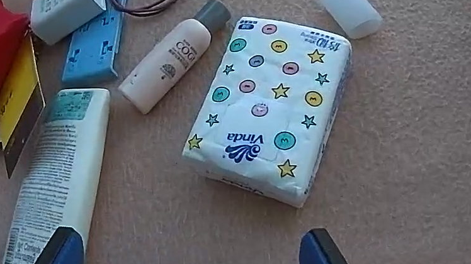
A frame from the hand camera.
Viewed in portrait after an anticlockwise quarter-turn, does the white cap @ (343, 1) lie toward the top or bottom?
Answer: top
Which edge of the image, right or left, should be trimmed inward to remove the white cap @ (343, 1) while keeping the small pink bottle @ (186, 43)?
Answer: right
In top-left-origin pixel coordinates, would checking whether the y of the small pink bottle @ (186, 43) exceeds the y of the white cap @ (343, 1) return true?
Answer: yes
